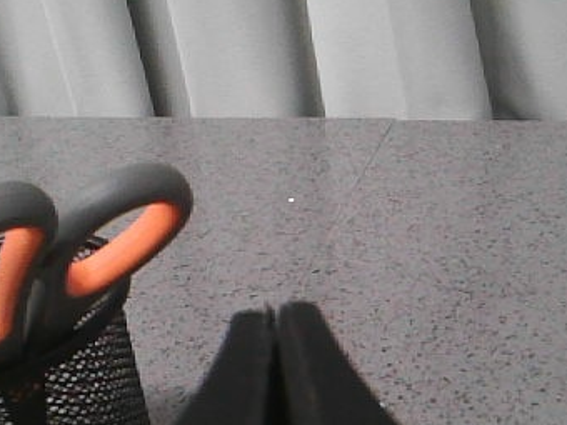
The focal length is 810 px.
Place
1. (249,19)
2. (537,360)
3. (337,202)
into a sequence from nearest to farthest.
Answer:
(537,360) → (337,202) → (249,19)

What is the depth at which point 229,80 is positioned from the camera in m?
0.670

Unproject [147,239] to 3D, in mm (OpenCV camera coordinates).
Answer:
(-36, 7, 218)

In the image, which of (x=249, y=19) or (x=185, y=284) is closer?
(x=185, y=284)

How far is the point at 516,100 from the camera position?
616 mm

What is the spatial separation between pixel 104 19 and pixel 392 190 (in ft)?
1.043

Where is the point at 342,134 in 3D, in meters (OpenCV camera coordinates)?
(0.043, -0.057, 0.593)

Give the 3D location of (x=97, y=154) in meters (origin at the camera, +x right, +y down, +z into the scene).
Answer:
(-0.143, -0.045, 0.626)

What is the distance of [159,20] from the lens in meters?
0.682

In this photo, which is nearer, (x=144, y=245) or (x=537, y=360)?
(x=144, y=245)

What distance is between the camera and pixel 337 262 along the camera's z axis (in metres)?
0.437

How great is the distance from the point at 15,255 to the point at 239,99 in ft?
1.640

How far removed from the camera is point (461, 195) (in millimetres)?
483

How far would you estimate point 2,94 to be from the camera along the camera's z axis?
77.5 centimetres

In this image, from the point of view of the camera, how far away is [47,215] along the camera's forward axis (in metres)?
0.174

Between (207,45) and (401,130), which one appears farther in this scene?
(207,45)

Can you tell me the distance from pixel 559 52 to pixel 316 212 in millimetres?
232

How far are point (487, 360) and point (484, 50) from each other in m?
0.312

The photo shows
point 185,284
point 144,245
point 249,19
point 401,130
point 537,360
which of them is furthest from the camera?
point 249,19

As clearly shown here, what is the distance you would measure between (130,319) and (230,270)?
60mm

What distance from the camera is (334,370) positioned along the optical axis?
0.308 feet

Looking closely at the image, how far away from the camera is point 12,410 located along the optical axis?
241mm

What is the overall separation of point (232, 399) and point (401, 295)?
0.321 meters
